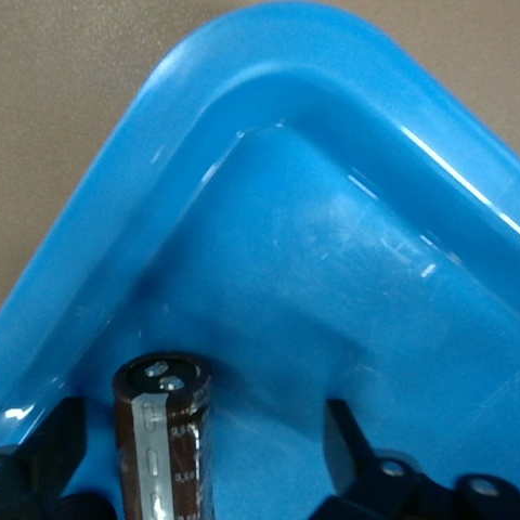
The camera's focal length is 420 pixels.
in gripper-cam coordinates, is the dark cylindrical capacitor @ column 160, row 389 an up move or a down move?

Up.

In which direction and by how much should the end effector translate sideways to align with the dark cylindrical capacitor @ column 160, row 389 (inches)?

0.4 inches to the left.

